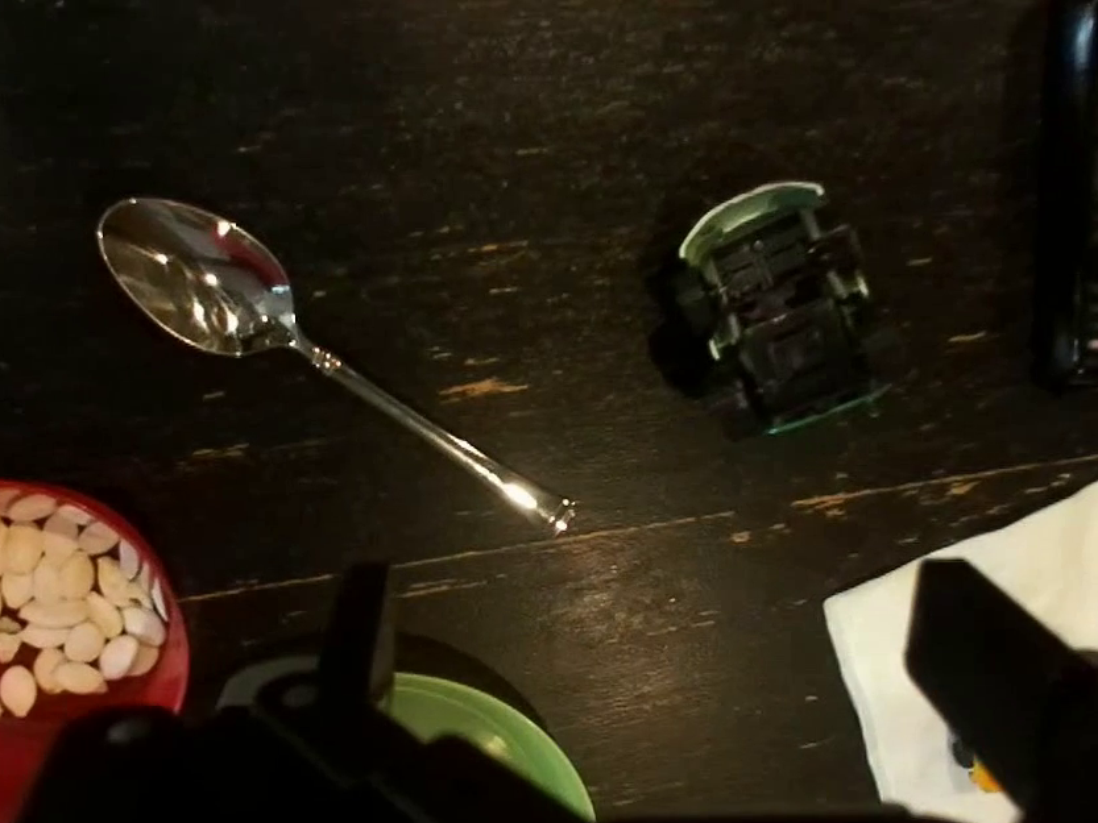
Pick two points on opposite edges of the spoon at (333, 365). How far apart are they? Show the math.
Actual size ≈ 19.6 cm
Endpoints: (105, 213), (569, 522)
Size in the image = √((569 − 105)² + (522 − 213)²) = 557 px
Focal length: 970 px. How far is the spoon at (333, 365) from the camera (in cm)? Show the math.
Distance from the camera = focal length × actual size / size in the image = 970 × 19.6 / 557 = 34.1 cm
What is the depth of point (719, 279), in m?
0.332
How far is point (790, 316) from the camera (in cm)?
32.3
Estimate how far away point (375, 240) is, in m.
0.338
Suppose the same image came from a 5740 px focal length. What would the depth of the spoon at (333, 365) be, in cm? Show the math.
Distance from the camera = focal length × actual size / size in the image = 5740 × 19.6 / 557 = 202.0 cm
